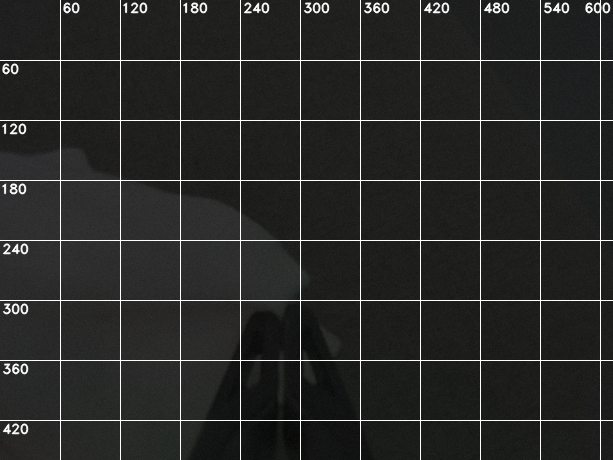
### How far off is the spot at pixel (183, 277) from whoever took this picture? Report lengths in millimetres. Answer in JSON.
{"result_mm": 123}

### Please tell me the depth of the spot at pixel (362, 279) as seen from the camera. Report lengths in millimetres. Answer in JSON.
{"result_mm": 170}

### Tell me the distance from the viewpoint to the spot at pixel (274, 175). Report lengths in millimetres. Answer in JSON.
{"result_mm": 180}

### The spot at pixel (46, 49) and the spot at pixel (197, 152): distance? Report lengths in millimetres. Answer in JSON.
{"result_mm": 76}

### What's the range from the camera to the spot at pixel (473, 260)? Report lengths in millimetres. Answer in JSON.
{"result_mm": 183}

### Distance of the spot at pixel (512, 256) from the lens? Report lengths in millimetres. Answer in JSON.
{"result_mm": 188}

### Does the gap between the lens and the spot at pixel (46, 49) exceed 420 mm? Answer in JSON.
{"result": false}

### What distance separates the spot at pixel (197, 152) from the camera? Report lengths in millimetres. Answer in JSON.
{"result_mm": 177}

